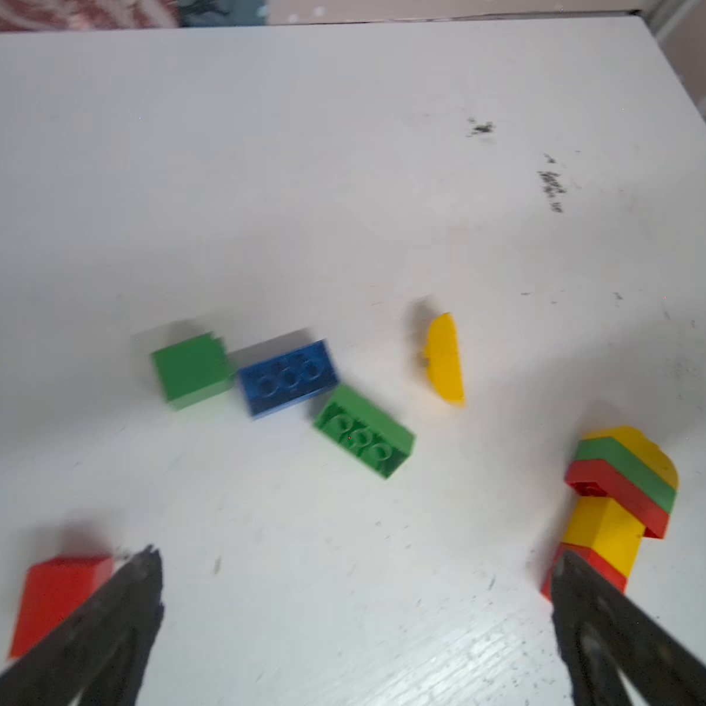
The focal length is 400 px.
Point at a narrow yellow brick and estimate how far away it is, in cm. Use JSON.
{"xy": [605, 528], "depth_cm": 28.1}
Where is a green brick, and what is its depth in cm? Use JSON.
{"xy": [193, 366], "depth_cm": 24.7}
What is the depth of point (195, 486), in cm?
25.6
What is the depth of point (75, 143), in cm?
30.3
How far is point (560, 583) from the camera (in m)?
0.092
